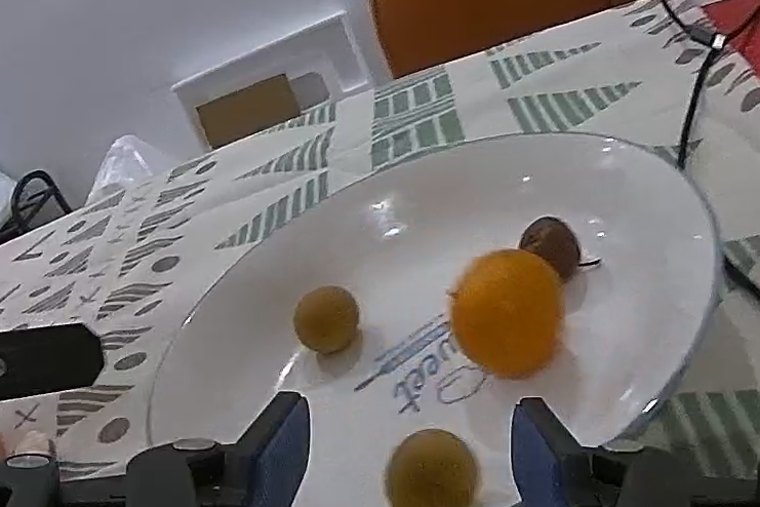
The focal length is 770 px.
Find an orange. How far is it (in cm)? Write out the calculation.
Position in the image: (506, 313)
Edges: (507, 249), (507, 379)
Size in pixels = 379 - 249 = 130 px
Actual size ≈ 4.2 cm
Distance from the camera = focal length · actual size / size in pixels = 770 · 4.2 / 130 = 24.9 cm
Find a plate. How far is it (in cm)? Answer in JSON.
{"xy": [686, 260], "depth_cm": 22.6}
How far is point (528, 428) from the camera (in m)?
0.114
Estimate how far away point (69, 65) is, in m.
1.786
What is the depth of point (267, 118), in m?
1.793
